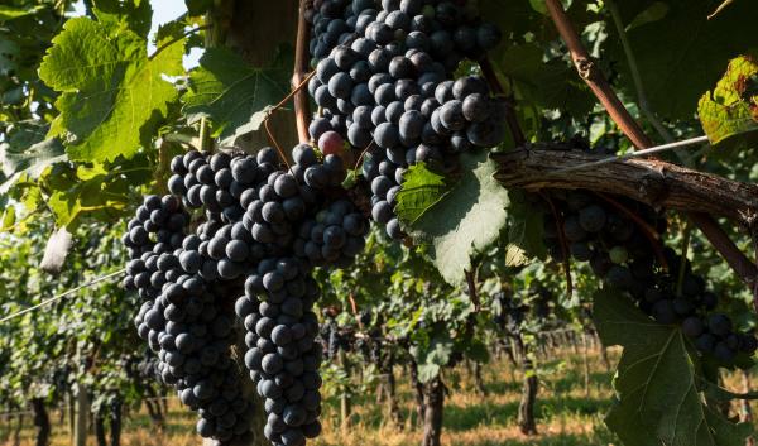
The maximum extent of the grape stem @ (562,241) is roughly 8 cm.
End to end, the grape cluster @ (643,269) spans about 19 cm.
The span of the green grape leaf @ (108,90) from edge to edge is 14 cm.
In camera coordinates, the green grape leaf @ (108,90) has a depth of 101 cm.
The camera is separated from the grape leaf with serrated edge @ (464,217) by 75 cm.
